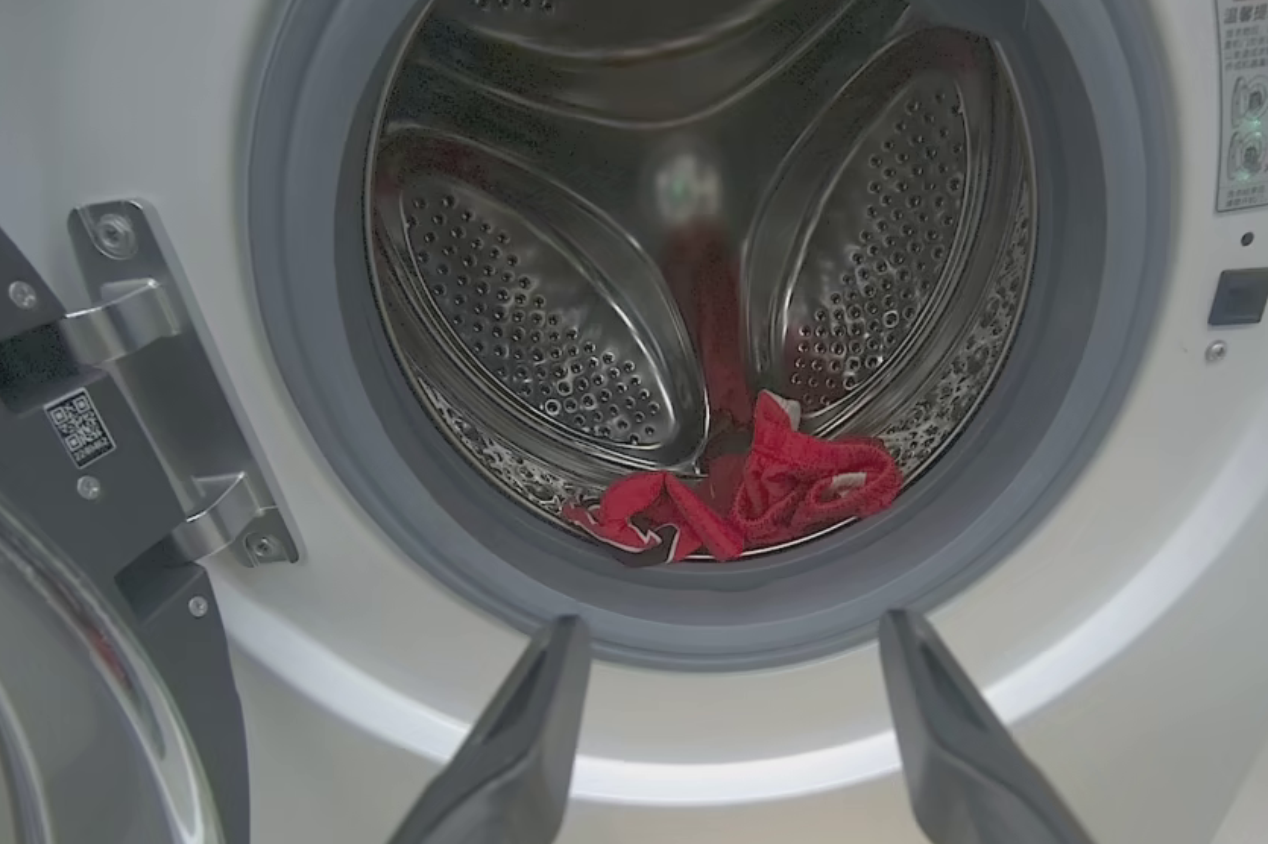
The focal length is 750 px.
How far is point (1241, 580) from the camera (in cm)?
30.8
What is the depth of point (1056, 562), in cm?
32.7
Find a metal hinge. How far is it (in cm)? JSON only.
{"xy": [131, 337], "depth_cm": 21.9}
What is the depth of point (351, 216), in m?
0.23
